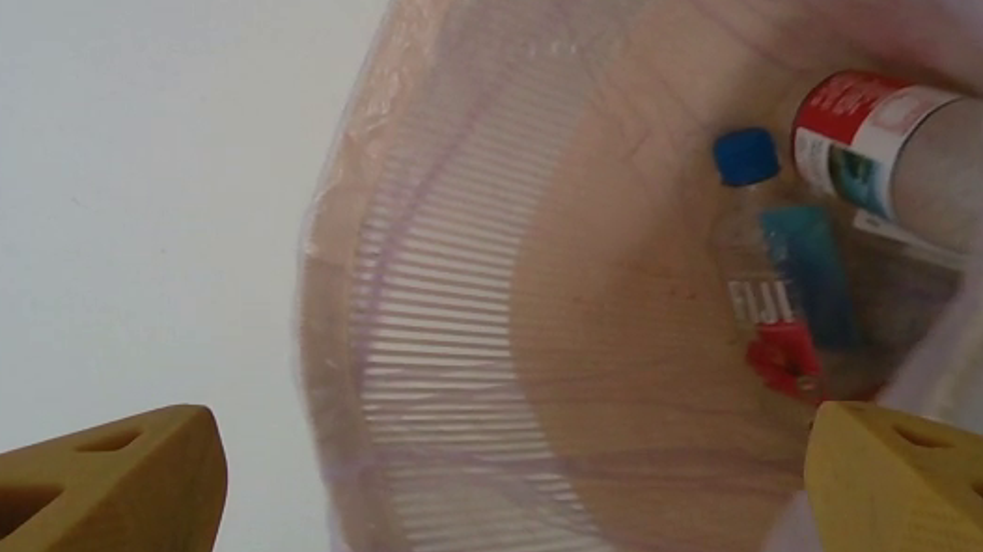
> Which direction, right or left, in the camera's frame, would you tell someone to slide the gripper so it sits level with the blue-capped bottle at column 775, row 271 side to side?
Right
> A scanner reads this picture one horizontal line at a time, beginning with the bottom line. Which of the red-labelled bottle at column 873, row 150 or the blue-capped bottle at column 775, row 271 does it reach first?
The blue-capped bottle
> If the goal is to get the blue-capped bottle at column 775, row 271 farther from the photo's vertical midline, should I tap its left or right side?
Left
